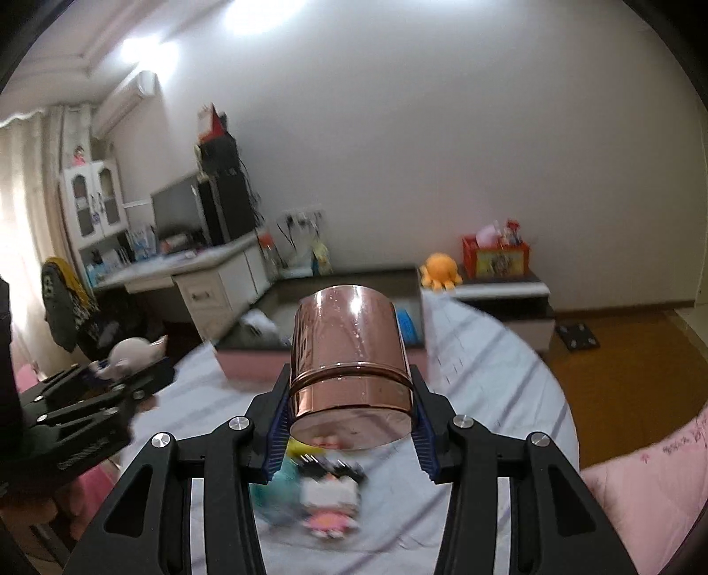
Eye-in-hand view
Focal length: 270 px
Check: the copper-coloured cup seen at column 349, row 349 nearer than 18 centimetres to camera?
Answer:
yes
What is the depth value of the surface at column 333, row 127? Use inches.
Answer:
The surface at column 333, row 127 sits about 47.1 inches away.
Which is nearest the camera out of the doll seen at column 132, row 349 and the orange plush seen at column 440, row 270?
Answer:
the doll
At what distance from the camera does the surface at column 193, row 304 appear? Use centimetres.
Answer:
120.4 centimetres from the camera.
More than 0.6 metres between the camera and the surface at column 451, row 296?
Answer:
yes
